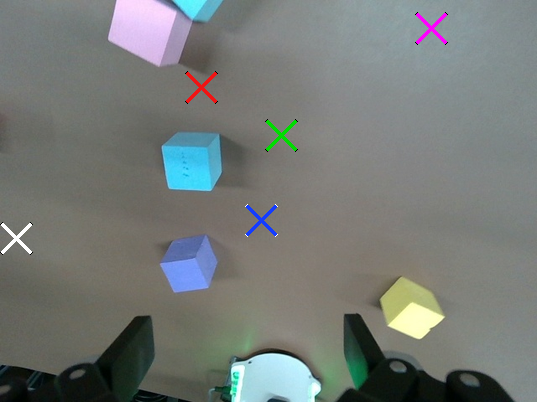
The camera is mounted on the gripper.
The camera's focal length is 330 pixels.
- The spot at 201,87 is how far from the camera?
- 0.419 m.
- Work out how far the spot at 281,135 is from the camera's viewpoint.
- 0.439 m.
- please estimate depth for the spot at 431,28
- 0.366 m.
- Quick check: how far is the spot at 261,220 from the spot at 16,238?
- 0.440 m.
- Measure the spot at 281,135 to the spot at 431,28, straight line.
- 0.213 m.
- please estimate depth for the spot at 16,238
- 0.567 m.
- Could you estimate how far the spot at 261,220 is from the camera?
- 0.504 m.
